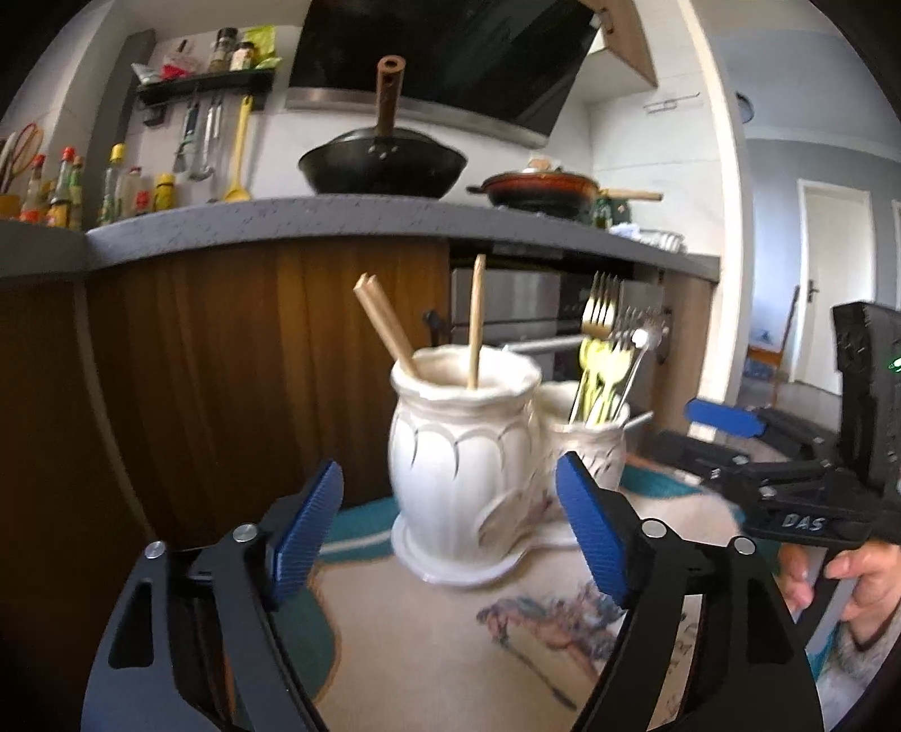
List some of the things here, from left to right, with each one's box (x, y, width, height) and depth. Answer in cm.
yellow spoon: [222, 95, 31, 107], 67.6 cm
black wok: [298, 56, 169, 142], 51.3 cm
white ceramic utensil holder: [388, 345, 158, 241], 17.2 cm
white ceramic utensil holder: [534, 381, 96, 165], 20.9 cm
silver fork: [569, 272, 38, 152], 29.5 cm
yellow spoon: [578, 338, 34, 79], 26.2 cm
yellow spoon: [586, 345, 46, 81], 25.0 cm
silver fork: [612, 314, 50, 108], 22.9 cm

